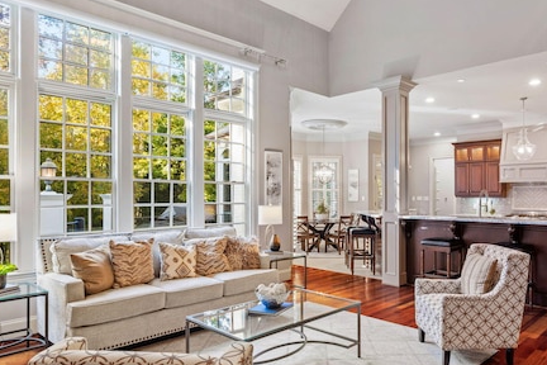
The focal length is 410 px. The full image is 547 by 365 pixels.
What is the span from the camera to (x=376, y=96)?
6.78 m

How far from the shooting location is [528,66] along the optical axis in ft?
16.2

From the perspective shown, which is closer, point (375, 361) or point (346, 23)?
point (375, 361)

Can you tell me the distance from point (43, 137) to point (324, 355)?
3.41 metres

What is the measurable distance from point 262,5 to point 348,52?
1513 millimetres

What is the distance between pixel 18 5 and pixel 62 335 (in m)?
3.03

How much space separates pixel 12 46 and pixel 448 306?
448cm

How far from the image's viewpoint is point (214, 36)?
5586 mm

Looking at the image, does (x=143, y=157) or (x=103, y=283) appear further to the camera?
(x=143, y=157)

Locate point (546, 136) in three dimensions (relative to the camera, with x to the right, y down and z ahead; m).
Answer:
(5.56, -0.95, 7.84)

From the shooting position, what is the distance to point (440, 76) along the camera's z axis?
18.0 ft

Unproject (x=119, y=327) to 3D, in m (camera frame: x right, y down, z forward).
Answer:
(-1.23, 1.18, 3.49)

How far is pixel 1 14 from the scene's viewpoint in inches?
166

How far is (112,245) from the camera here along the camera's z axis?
4027mm

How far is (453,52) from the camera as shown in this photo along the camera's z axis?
522 cm

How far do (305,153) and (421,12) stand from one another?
5649 mm

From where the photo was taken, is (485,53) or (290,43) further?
(290,43)

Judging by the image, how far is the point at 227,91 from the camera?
592 centimetres

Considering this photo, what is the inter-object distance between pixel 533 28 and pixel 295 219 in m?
6.26

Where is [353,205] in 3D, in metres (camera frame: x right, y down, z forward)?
(2.16, 0.63, 10.78)

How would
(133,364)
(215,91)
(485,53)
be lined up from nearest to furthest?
(133,364)
(485,53)
(215,91)

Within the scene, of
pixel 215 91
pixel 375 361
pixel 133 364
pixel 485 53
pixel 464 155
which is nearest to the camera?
pixel 133 364

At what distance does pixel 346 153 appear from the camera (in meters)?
11.0
